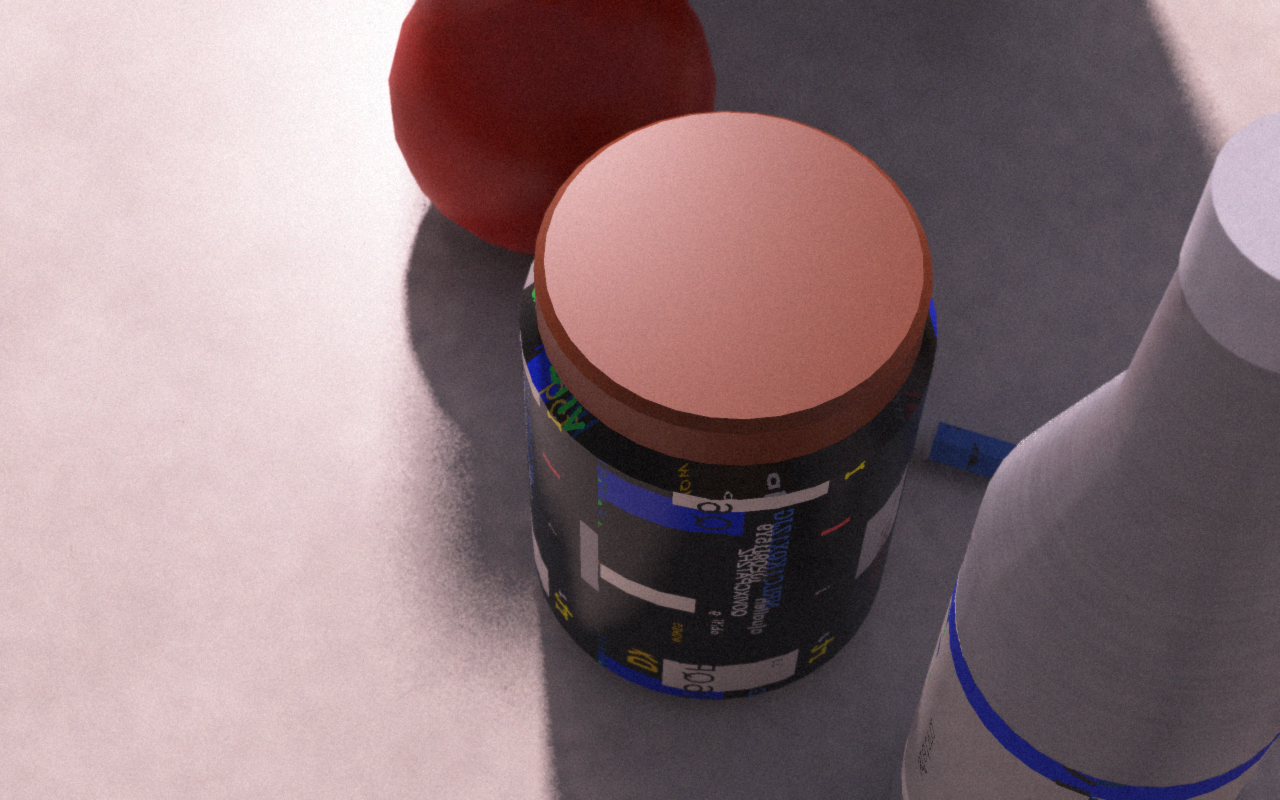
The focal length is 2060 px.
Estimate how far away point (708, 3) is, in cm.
58.3
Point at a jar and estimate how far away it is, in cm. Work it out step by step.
Pixel: (722, 398)
Edge pixels: (525, 417), (926, 393)
Size in pixels = sqrt((926 - 525)**2 + (417 - 393)**2) = 402 px
Physical size ~ 7.9 cm
Distance from the camera = focal length * physical size / size in pixels = 2060 * 7.9 / 402 = 40.5 cm
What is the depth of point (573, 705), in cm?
46.7
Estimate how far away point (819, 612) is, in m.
0.438
